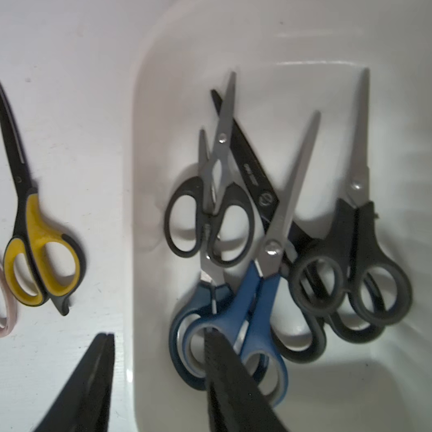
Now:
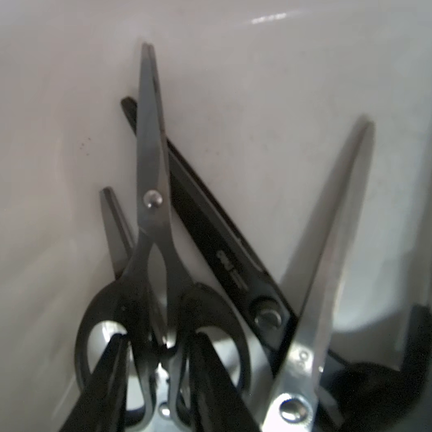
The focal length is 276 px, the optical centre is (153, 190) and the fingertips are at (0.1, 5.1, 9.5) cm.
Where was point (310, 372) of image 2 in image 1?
[283, 228]
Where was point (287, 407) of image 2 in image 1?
[270, 245]
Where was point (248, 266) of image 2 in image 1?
[259, 174]
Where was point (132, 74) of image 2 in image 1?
[220, 81]
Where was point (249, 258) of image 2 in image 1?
[259, 170]
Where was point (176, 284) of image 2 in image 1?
[226, 177]
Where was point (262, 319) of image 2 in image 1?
[262, 199]
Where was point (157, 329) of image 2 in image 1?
[214, 199]
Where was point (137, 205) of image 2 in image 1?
[214, 139]
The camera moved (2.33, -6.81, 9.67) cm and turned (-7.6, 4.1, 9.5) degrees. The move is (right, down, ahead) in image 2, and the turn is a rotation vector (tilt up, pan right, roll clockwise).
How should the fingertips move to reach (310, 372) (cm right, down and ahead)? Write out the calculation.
Match in image 1: (283, 228)
Lens distortion: small
Corrected for the turn = (283, 228) rotated by (7.6, -4.1, -9.5) degrees = (260, 171)
Shift in y = 171 - 372 = -201 px
Pixels from centre = 171 - 190 = -19 px
Depth = (focal length * move down - pixels from centre * move ahead) / shift = (276 * (-6.81) - (-19) * 9.67) / (-201) = (-1879.56 - (-183.73)) / (-201) = -1695.83 / (-201) = 8.4 cm
Right of the camera ≈ 4.8 cm
Down from the camera ≈ 5.2 cm
From the fingertips = (right, down, depth) - fingertips = (4.8, 5.2, 8.4) - (0.1, 5.1, 9.5) = (4.7, 0.1, -1.1) cm
Between the fingers? maybe
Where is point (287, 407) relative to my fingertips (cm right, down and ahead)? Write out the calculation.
Match in image 1: (270, 245)
Lens distortion: small
Corrected for the turn = (270, 245) rotated by (7.6, -4.1, -9.5) degrees = (250, 189)
Shift in y = 189 - 407 = -218 px
Pixels from centre = 189 - 190 = -1 px
Depth = (focal length * move down - pixels from centre * move ahead) / shift = (276 * (-6.81) - (-1) * 9.67) / (-218) = (-1879.56 - (-9.67)) / (-218) = -1869.89 / (-218) = 8.6 cm
Right of the camera ≈ 4.2 cm
Down from the camera ≈ 6.3 cm
From the fingertips = (right, down, depth) - fingertips = (4.2, 6.3, 8.6) - (0.1, 5.1, 9.5) = (4.1, 1.2, -0.9) cm
Between the fingers? maybe
